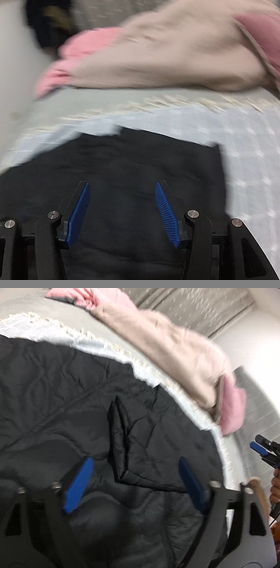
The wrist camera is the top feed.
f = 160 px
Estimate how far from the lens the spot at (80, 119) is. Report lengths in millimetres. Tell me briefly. Maybe 475mm.
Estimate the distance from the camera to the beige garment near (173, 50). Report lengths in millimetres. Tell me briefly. I'd say 415mm.
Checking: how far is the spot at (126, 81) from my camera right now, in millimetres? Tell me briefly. It's 509mm away.
